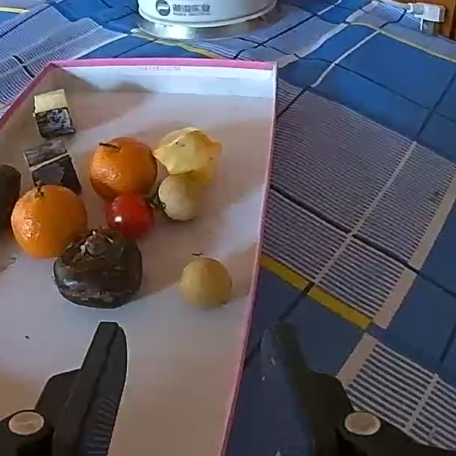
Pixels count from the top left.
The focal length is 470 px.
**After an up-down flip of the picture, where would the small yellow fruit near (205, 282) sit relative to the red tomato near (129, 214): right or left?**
right

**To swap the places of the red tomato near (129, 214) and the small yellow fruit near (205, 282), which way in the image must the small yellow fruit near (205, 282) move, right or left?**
left

